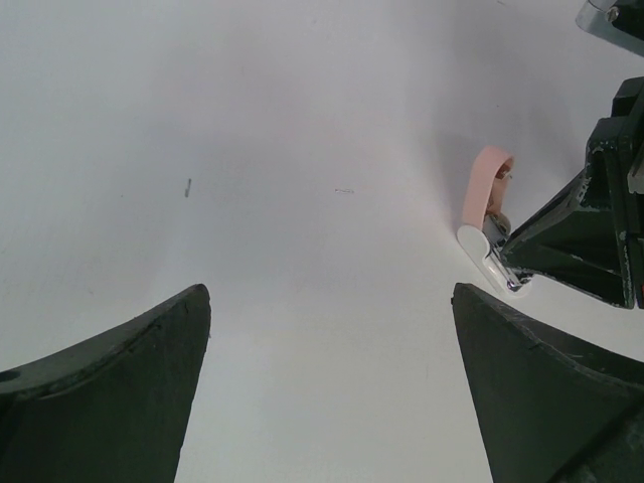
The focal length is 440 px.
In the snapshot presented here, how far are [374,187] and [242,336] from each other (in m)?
0.134

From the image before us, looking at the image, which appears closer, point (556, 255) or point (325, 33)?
point (556, 255)

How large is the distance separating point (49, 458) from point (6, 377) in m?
0.019

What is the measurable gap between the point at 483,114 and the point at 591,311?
6.82 inches

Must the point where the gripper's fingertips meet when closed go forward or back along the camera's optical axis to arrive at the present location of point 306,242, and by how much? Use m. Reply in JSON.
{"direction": "forward", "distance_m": 0.131}

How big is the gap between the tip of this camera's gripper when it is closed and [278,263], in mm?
126

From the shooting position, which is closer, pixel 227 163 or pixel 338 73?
pixel 227 163

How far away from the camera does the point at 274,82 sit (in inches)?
12.21

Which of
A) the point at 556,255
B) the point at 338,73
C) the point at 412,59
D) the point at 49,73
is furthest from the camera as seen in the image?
the point at 412,59

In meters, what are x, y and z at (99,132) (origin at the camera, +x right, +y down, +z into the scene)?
(-0.137, -0.067, 0.271)

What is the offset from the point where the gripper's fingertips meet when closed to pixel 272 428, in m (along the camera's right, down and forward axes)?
(-0.031, 0.086, 0.093)

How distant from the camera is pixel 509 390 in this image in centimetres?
10.1

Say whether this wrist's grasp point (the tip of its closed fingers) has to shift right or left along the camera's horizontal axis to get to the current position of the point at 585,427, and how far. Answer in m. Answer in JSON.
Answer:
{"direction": "right", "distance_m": 0.041}

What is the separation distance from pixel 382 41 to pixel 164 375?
317 mm

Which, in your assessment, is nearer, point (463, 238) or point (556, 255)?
point (556, 255)

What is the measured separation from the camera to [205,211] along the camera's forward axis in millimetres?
271

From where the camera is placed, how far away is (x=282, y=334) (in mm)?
259

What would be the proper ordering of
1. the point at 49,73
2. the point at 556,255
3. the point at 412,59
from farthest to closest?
the point at 412,59 > the point at 49,73 > the point at 556,255

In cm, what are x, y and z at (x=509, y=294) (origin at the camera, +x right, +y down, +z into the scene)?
(13.3, 3.7, 30.1)

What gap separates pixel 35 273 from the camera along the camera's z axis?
23.9 centimetres

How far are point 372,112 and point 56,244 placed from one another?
0.223 meters

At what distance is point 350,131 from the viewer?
0.313 metres

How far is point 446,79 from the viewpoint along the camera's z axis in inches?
13.71

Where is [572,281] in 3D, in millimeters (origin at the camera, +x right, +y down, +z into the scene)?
(142, 22, 240)

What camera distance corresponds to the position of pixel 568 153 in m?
0.355

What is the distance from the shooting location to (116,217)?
0.845ft

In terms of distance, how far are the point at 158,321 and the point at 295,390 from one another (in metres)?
0.159
